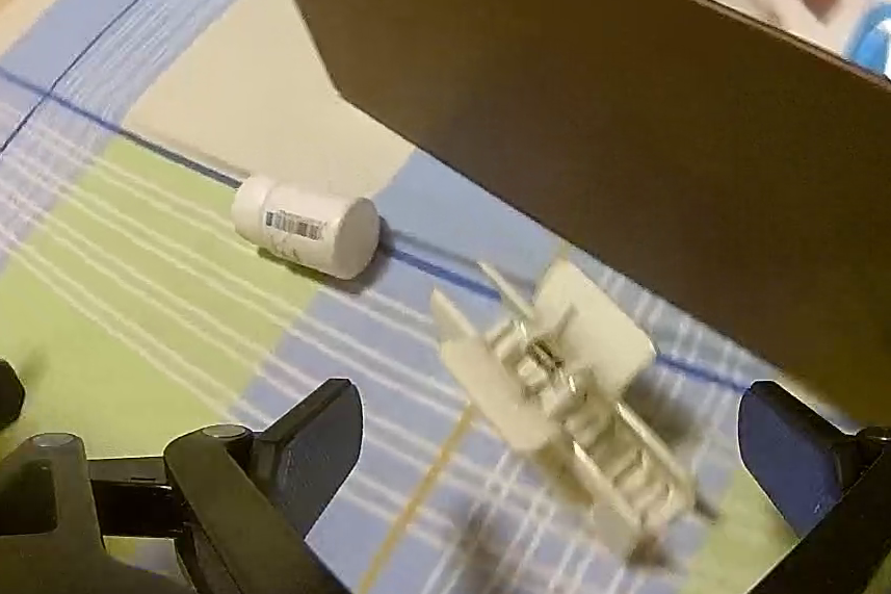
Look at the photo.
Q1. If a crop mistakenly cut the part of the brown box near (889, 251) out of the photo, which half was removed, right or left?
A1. Right

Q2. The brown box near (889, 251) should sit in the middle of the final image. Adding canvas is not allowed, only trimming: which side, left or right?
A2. Left

